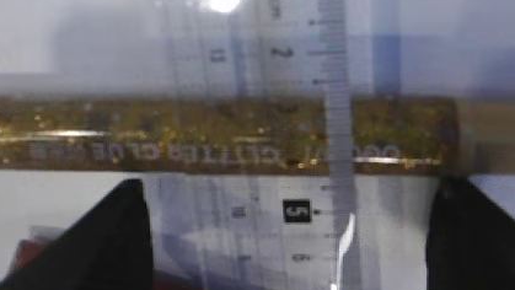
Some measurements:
The gold glue stick seen at [408, 134] is to the right of the end effector, true? yes
camera view, up or down, to get the fingers pointed at the gold glue stick seen at [408, 134]
Reply in plain English. Move the hand up.
